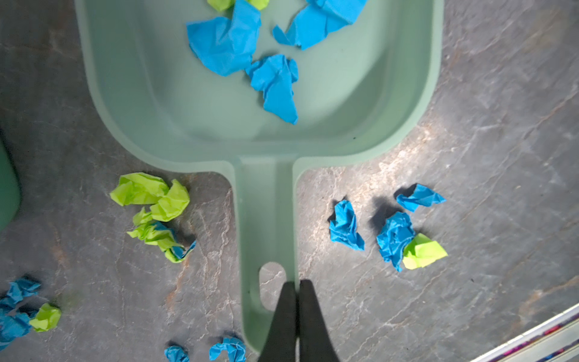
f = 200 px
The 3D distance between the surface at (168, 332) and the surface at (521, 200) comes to 31 centimetres.
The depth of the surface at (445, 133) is 13 centimetres.
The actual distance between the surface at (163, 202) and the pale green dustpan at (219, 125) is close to 7 centimetres.
